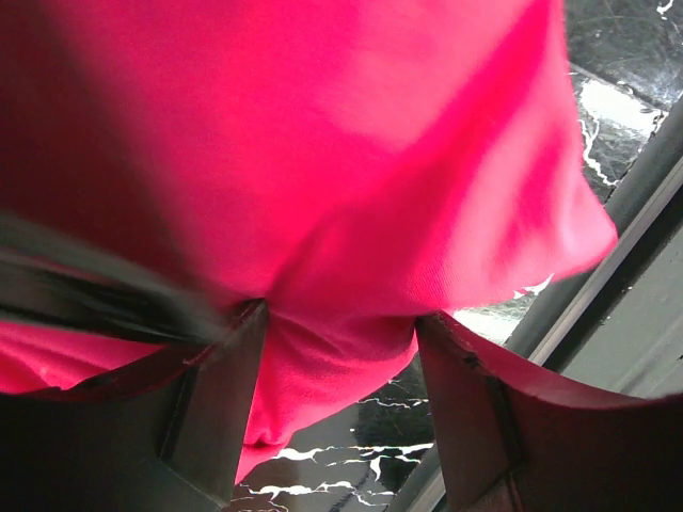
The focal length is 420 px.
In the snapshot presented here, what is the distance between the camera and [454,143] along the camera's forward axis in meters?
0.13

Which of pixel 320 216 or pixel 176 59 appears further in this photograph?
pixel 320 216

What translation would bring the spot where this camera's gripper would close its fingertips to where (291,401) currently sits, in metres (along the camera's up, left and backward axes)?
(-0.033, 0.017, -0.003)

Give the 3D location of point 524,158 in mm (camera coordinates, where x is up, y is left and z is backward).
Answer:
(32, -57, -130)

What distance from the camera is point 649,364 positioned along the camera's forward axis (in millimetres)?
223

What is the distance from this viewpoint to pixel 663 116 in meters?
0.15

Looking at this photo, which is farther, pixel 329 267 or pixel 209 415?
pixel 329 267

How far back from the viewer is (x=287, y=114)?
120 mm

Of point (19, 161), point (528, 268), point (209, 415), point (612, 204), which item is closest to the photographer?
point (209, 415)

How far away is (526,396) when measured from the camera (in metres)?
0.07

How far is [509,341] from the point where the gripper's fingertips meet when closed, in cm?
10.0

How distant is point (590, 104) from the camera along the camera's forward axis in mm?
143

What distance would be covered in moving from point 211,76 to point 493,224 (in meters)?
0.10

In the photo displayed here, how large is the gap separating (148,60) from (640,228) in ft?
0.65

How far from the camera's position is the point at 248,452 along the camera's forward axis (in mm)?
170

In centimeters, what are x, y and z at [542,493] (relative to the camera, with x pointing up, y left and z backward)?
(-3.6, -3.1, -6.3)

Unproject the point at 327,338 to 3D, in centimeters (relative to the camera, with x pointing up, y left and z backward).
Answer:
(-2.7, 0.6, -14.4)

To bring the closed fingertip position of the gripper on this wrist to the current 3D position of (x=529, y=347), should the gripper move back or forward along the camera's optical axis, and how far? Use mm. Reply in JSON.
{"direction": "forward", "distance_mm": 59}

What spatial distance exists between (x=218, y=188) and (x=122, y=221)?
3.3 cm

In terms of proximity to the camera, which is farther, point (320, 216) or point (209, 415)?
point (320, 216)

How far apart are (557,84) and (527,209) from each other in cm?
3.8

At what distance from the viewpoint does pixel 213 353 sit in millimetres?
98

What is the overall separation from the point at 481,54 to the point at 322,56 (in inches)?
1.82

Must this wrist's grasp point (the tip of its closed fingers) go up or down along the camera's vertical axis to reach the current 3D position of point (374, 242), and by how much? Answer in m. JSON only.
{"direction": "up", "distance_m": 0.025}

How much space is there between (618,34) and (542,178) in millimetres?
53

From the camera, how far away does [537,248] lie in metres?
0.14

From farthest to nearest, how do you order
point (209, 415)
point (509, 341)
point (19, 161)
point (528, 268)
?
1. point (509, 341)
2. point (528, 268)
3. point (19, 161)
4. point (209, 415)
